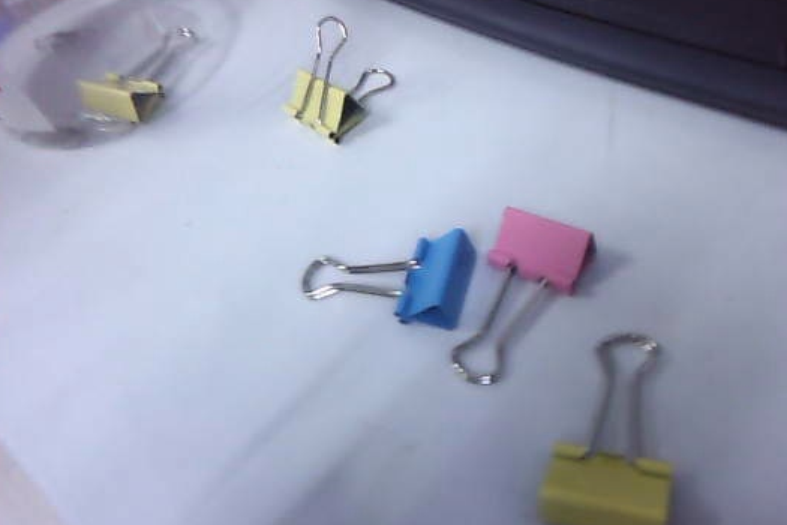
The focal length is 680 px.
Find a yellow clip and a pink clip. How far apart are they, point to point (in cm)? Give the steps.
Yellow clip: at (120, 96), depth: about 24.6 cm
Pink clip: at (546, 249), depth: about 17.8 cm
Offset in the image plane: about 15.8 cm
Depth offset = 24.6 - 17.8 = 6.8 cm
Straight-line distance = sqrt(offset in the image plane^2 + depth offset^2) = sqrt(15.8^2 + 6.8^2) = 17.2 cm
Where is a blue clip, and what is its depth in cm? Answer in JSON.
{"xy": [439, 269], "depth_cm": 17.9}
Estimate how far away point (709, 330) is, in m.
0.165
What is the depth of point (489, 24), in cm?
23.5
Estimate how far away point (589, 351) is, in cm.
16.8
